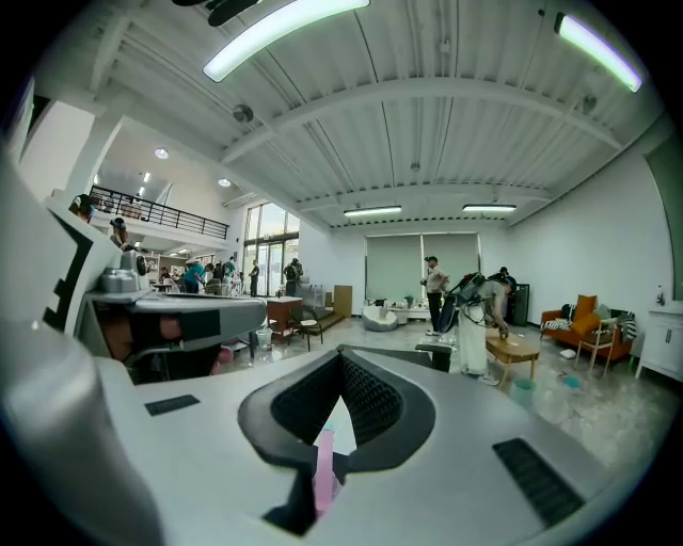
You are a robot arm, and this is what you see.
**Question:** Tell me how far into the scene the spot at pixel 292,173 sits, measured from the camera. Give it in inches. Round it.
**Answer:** Approximately 97 in.

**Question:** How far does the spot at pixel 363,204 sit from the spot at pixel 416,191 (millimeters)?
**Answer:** Just about 1344 mm.

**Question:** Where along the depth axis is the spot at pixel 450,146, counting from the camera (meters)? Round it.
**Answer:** I'd say 1.62 m.

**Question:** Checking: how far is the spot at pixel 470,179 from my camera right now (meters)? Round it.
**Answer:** 2.23 m, roughly.

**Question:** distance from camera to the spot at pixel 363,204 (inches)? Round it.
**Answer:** Somewhere near 145 in.

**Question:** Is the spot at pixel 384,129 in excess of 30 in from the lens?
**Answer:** Yes

